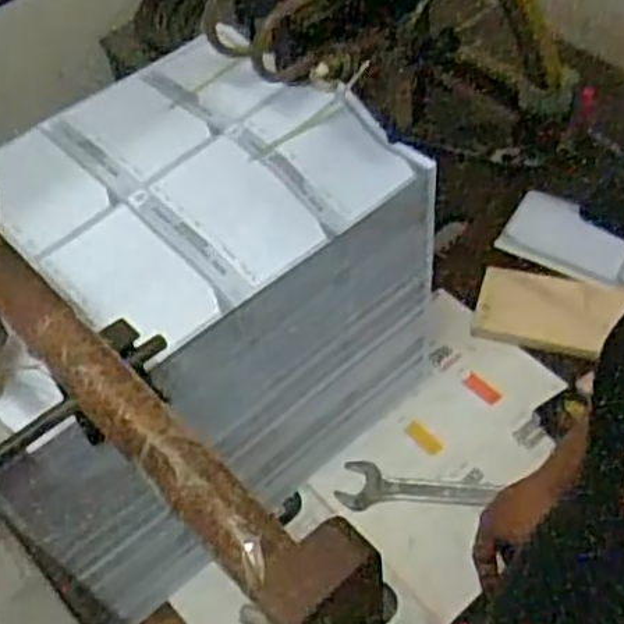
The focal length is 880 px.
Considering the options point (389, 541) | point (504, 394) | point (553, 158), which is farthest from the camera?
point (553, 158)

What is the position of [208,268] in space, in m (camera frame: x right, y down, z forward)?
(-0.081, -0.034, 0.687)

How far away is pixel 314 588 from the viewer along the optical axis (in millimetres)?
353

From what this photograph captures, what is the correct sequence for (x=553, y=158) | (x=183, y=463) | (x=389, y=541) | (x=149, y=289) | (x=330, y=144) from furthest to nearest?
(x=553, y=158) > (x=389, y=541) > (x=330, y=144) > (x=149, y=289) > (x=183, y=463)

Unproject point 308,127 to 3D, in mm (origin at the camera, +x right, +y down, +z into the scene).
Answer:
(-3, -158, 755)

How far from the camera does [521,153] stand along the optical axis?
112.3 centimetres

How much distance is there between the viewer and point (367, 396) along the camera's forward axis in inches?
35.94

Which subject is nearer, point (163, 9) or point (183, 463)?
point (183, 463)

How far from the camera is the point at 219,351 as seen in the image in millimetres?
696

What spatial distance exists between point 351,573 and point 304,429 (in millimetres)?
508

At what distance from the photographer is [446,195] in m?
1.117

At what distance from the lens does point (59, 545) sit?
0.703m

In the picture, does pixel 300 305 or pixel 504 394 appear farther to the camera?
pixel 504 394

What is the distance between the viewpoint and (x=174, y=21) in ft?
5.107

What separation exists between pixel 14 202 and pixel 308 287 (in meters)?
0.257

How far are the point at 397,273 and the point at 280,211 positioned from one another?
0.145 m

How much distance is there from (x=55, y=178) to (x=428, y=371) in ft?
1.502

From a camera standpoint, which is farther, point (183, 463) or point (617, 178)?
point (617, 178)

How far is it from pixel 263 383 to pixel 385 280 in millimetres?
145

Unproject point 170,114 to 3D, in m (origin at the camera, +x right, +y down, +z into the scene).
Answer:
(-0.127, -0.177, 0.791)

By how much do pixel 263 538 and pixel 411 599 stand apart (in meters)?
0.515

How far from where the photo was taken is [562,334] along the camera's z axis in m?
0.974

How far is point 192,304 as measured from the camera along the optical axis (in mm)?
670
